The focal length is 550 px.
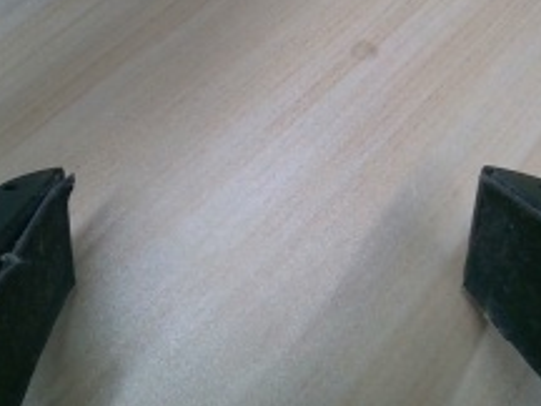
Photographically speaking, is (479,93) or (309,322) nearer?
(309,322)

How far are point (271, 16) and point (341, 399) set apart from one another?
0.089 metres

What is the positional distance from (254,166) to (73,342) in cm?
4.9

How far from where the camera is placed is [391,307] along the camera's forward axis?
0.341 feet

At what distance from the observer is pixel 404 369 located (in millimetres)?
99

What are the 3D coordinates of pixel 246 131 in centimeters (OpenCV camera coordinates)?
(-0.5, -1.6, 11.8)

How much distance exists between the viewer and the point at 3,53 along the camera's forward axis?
12.2 cm

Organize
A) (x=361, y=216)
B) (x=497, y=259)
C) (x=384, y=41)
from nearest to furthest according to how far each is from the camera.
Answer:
(x=497, y=259) → (x=361, y=216) → (x=384, y=41)

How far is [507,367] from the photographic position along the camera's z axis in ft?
0.331

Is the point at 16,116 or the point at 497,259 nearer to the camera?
the point at 497,259

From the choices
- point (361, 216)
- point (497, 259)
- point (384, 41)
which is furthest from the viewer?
point (384, 41)

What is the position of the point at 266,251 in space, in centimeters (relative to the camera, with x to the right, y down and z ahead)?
(-0.1, 0.9, 10.6)

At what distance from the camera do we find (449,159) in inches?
4.68

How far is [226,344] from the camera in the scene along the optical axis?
9.8 centimetres

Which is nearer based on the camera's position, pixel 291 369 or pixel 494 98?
pixel 291 369

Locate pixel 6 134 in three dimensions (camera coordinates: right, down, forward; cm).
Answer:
(-5.8, -1.5, 11.3)

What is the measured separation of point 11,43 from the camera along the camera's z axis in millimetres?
123

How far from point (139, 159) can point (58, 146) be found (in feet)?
0.059

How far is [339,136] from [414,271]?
32mm

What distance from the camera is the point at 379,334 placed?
101mm

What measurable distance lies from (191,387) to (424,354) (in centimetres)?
4.1

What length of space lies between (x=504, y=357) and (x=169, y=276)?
61mm

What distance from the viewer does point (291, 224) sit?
109mm
